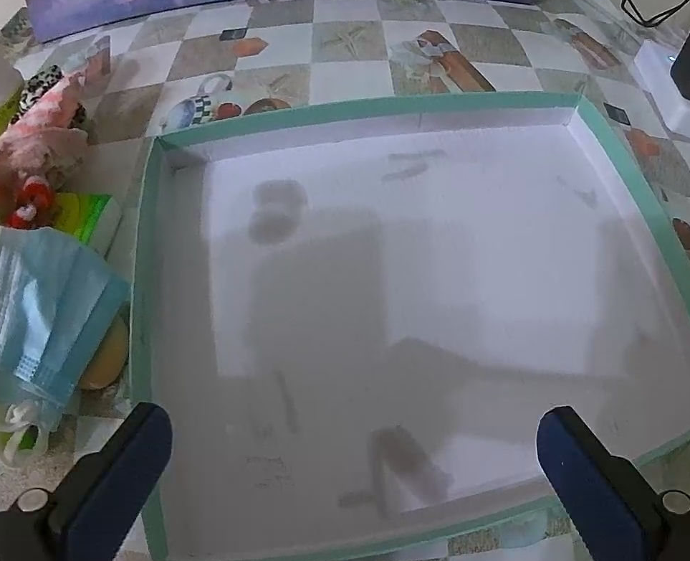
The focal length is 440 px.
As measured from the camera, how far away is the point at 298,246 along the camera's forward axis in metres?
0.234

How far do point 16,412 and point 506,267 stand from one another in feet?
0.854

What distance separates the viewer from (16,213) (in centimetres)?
19.3

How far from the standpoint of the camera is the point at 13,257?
0.530 ft

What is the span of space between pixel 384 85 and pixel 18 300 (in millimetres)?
274

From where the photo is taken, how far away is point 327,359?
0.674 ft

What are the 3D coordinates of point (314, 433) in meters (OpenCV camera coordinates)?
(-0.014, 0.069, 0.189)

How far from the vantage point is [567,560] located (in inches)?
6.15

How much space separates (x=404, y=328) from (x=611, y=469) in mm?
143

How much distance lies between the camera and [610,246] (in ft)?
0.761

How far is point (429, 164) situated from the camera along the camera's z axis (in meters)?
0.261

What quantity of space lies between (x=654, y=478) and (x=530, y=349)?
4.08 inches

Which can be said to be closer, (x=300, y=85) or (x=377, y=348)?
(x=377, y=348)

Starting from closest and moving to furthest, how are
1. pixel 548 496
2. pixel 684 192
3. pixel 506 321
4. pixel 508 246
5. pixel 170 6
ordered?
1. pixel 548 496
2. pixel 506 321
3. pixel 508 246
4. pixel 684 192
5. pixel 170 6

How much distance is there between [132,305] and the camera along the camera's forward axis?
0.187 meters

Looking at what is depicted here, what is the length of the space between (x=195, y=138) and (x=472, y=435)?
22.5 cm

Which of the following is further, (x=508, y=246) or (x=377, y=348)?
(x=508, y=246)

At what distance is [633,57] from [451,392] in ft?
1.348

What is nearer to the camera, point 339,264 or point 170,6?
point 339,264

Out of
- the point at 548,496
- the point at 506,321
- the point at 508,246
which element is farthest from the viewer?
the point at 508,246

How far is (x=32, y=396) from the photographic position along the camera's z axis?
0.539 ft

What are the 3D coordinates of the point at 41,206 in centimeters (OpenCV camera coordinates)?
(-17.4, -4.2, 20.6)

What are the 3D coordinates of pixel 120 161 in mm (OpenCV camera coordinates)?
(-161, -84, 277)
